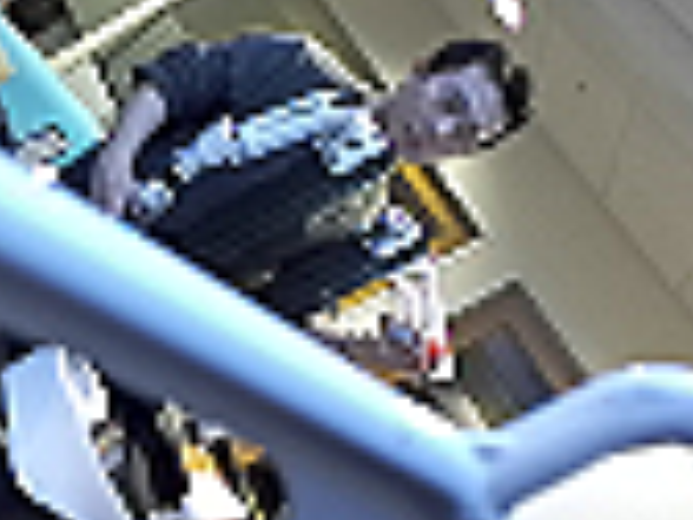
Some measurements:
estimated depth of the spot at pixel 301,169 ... 137.2 centimeters
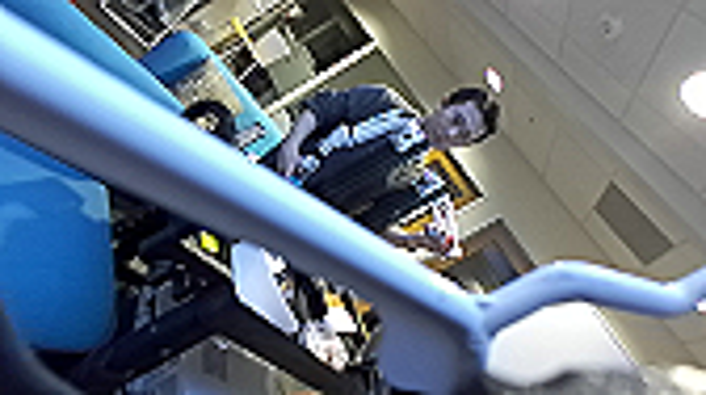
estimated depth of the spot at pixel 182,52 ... 172.0 centimeters
